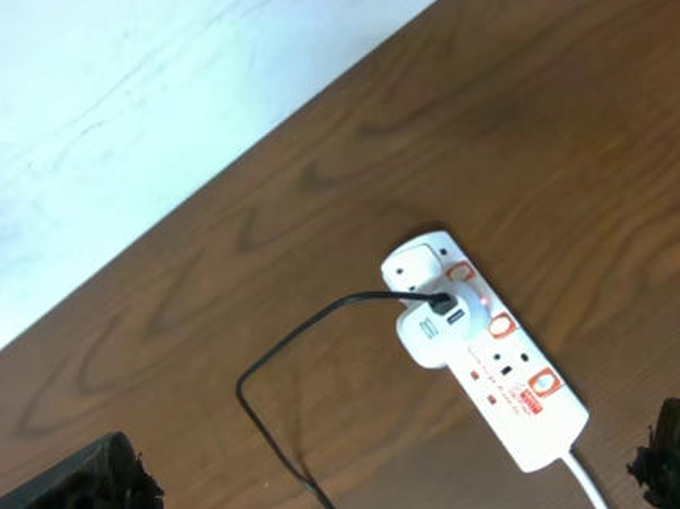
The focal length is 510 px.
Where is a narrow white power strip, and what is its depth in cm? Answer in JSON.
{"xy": [464, 334], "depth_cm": 39.3}
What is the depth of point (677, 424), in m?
0.088
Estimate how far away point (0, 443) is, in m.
0.574
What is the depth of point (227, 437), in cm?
48.6
